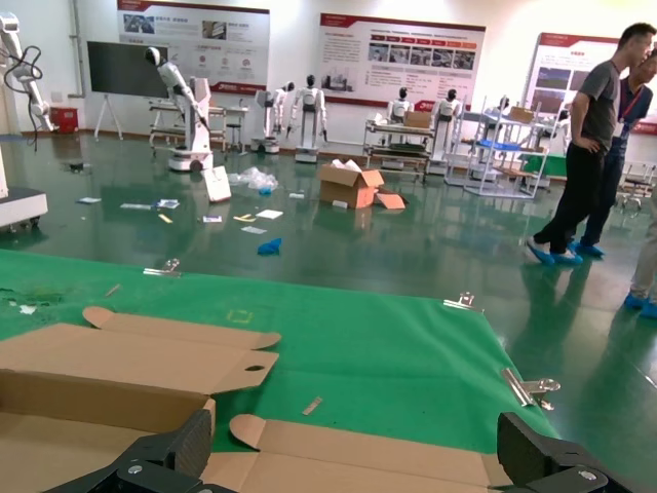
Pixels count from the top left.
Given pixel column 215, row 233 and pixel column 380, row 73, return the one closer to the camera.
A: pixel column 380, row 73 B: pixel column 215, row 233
B

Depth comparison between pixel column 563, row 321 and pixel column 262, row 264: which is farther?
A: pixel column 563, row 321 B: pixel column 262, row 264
B

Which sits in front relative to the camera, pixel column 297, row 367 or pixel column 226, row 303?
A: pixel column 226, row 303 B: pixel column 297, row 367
B

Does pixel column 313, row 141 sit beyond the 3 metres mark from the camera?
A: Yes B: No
A

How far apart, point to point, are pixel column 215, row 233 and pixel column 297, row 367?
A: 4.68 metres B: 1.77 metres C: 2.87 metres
C

